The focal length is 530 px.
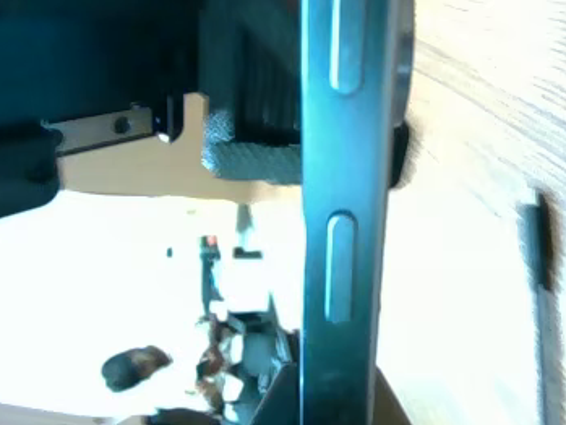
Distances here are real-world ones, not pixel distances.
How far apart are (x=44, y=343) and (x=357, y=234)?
109.96 inches

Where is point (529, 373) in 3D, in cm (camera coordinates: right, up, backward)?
(9.9, -6.5, -20.3)

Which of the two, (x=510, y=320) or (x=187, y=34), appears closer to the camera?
(x=187, y=34)

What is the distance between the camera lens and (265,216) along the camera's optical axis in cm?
82.5

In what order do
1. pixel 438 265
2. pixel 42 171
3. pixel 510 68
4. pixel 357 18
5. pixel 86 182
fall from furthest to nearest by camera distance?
pixel 86 182, pixel 438 265, pixel 510 68, pixel 42 171, pixel 357 18

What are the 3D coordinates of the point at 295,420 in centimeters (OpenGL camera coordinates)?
(0.2, -2.8, -7.2)

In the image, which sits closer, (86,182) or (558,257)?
(558,257)

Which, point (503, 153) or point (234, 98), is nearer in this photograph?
point (234, 98)

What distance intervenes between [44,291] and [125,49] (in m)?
2.614

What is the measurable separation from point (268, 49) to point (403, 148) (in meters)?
0.042

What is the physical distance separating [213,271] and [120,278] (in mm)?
442

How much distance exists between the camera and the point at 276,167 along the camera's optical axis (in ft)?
0.464

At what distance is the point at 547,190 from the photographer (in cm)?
19.2

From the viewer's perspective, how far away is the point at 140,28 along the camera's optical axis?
0.451ft

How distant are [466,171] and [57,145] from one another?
0.601 ft

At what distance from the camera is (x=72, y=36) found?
5.08 inches

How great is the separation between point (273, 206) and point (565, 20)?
59.5cm

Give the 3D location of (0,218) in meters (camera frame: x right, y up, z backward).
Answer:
(-0.066, -0.001, -0.131)

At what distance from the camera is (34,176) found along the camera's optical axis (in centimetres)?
13.3

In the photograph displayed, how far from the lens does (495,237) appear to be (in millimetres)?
226

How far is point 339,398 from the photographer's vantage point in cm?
6.2

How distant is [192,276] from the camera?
2516 mm

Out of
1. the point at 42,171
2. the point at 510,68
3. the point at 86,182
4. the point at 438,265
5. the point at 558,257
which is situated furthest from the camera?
the point at 86,182
